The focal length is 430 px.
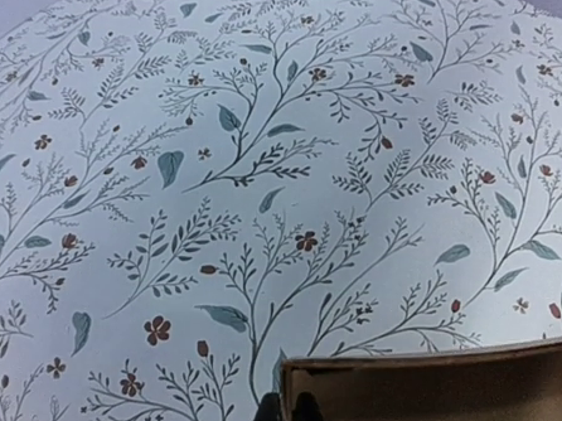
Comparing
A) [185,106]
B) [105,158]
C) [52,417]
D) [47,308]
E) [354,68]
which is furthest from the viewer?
[354,68]

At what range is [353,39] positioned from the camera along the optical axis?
38.4 centimetres

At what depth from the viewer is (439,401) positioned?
0.116 m

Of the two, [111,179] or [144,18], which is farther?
[144,18]

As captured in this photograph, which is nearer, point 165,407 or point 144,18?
point 165,407

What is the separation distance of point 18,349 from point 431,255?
0.876 ft

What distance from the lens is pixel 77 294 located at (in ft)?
0.814

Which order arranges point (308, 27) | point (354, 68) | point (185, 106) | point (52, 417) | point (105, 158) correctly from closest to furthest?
point (52, 417) → point (105, 158) → point (185, 106) → point (354, 68) → point (308, 27)

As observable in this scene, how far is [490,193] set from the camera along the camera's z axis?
0.281 metres

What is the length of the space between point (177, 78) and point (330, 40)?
14.8cm

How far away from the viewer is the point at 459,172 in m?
0.292

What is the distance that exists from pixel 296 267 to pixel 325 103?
0.145 m

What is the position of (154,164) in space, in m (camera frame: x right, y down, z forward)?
(-0.093, -0.033, 0.304)

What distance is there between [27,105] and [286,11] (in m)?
0.278

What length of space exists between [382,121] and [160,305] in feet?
0.689

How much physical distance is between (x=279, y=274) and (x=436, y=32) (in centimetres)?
30.5

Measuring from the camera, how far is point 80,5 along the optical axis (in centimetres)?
45.4

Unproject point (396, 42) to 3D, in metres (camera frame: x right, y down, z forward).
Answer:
(0.111, -0.162, 0.382)

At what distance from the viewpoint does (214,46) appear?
38.3cm

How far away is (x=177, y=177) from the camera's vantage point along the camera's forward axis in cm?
29.7

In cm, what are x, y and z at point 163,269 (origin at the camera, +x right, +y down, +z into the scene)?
(-7.3, 3.6, 25.7)

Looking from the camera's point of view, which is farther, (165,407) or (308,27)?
(308,27)

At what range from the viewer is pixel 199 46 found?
38.5cm
